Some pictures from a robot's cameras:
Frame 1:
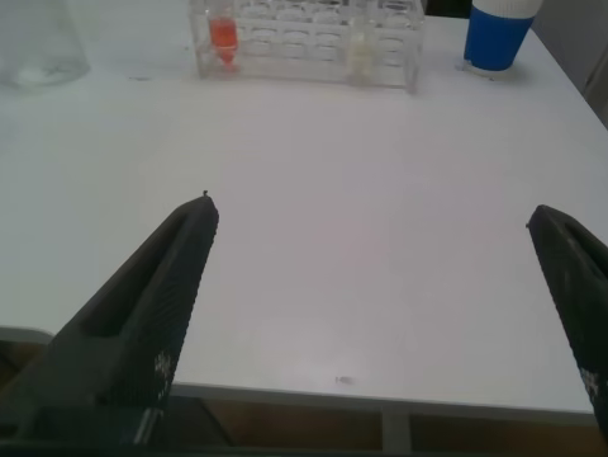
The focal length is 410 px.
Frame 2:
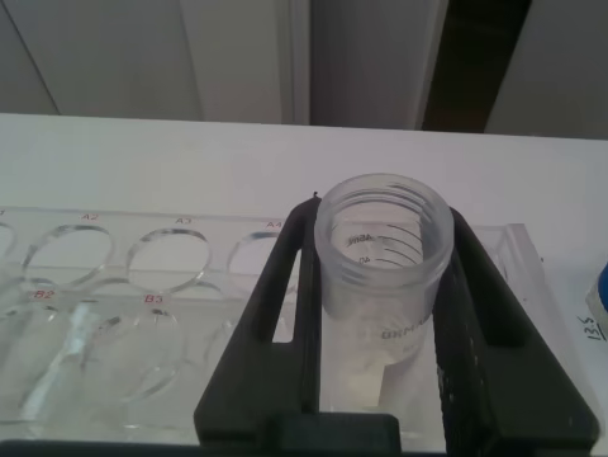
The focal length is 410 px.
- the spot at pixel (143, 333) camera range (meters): 0.20
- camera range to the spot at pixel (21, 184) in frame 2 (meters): 0.28
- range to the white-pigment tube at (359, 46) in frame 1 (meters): 0.42
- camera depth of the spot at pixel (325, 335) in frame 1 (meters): 0.24
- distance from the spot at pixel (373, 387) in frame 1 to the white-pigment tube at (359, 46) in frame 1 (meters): 0.34
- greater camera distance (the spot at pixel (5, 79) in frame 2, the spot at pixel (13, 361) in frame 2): spot at pixel (5, 79) in frame 2
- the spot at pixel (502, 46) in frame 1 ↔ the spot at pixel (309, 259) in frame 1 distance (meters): 0.35
